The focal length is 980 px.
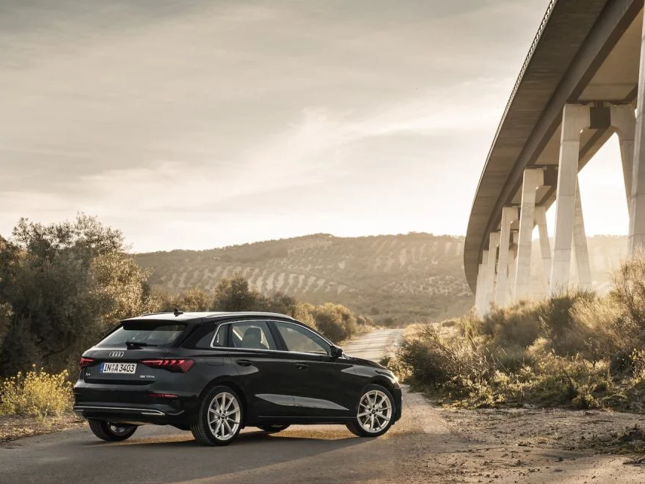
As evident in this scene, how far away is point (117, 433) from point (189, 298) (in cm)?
4775

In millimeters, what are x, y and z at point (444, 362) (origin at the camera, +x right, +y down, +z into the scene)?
(2954, 2909, 23646)

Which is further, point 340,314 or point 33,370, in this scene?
point 340,314

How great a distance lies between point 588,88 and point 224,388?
27724mm

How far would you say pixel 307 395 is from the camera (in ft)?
43.6

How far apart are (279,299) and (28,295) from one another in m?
40.1

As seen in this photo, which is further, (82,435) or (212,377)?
(82,435)

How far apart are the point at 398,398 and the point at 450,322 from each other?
218 ft

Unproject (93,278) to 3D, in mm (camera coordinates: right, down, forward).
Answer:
(-7312, 1162, 31423)

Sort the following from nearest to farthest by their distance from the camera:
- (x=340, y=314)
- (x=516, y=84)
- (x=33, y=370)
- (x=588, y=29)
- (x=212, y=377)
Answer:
1. (x=212, y=377)
2. (x=33, y=370)
3. (x=588, y=29)
4. (x=516, y=84)
5. (x=340, y=314)

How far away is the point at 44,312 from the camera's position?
29.2 m

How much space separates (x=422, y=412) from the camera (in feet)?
57.9

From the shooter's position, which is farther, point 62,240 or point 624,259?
point 62,240

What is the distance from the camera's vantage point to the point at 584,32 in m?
31.9

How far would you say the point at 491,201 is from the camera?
69098 millimetres

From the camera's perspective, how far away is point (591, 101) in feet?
126

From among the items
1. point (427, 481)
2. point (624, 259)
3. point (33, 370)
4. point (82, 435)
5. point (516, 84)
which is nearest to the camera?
point (427, 481)

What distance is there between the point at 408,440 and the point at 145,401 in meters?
3.63

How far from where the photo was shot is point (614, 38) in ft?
98.6

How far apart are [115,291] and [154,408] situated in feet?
70.3

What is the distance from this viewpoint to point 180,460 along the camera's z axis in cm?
1109

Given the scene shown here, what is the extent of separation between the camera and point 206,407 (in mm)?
12151

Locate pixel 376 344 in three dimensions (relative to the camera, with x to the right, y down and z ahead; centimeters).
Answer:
(305, 579, 5535)
